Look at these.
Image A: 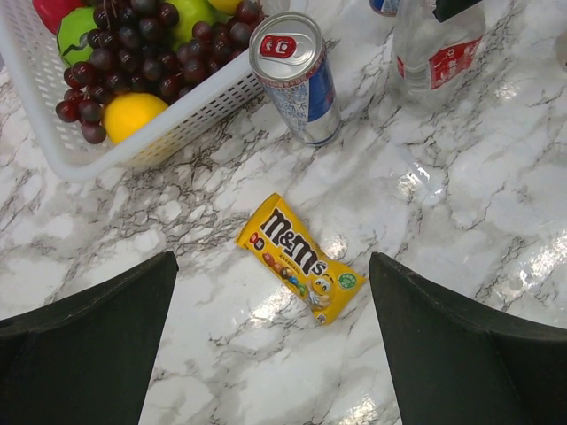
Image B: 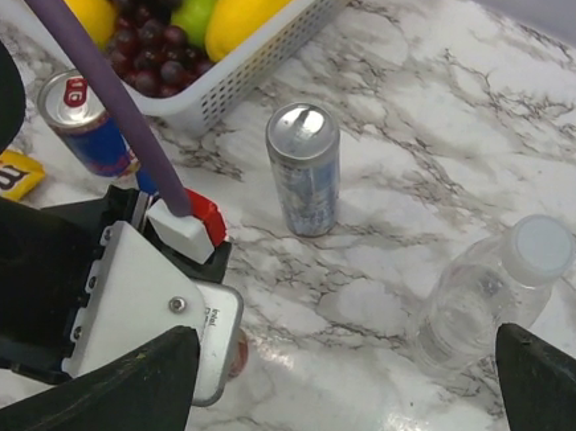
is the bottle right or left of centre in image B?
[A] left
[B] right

B

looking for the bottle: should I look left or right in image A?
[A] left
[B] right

B

